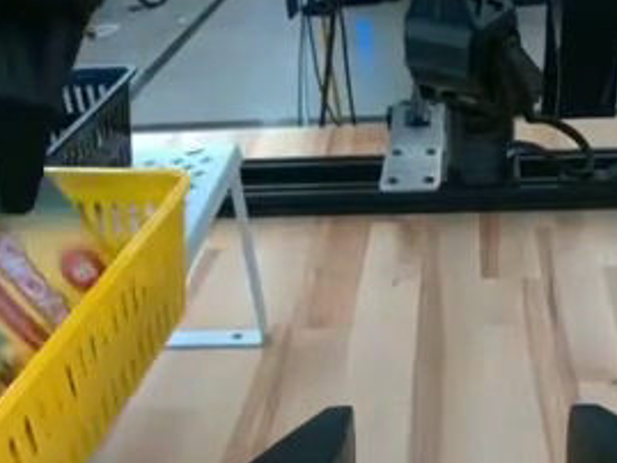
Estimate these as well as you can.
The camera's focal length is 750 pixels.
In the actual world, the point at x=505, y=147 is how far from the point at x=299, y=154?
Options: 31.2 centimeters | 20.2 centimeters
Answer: 20.2 centimeters
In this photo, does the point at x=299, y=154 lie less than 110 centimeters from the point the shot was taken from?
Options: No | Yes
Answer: Yes
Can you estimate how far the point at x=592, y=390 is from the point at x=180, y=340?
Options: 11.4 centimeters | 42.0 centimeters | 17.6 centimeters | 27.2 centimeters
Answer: 27.2 centimeters
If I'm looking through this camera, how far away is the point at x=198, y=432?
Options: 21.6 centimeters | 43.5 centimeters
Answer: 43.5 centimeters
